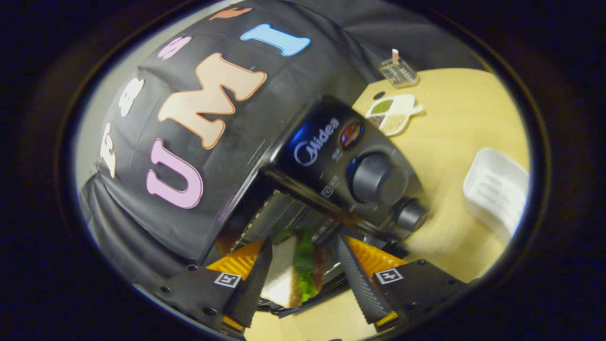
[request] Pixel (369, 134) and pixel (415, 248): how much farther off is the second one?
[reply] Around 2.1 inches.
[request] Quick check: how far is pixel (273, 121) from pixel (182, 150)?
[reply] Around 15.0 inches.
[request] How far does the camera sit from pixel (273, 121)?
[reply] Around 20.4 inches.
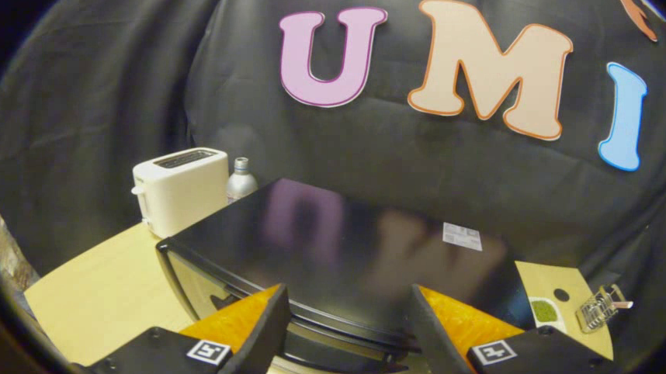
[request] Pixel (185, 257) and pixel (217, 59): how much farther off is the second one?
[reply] Around 18.5 inches.
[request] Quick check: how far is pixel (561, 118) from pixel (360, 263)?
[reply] Around 21.8 inches.
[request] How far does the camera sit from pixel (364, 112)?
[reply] Around 22.1 inches.
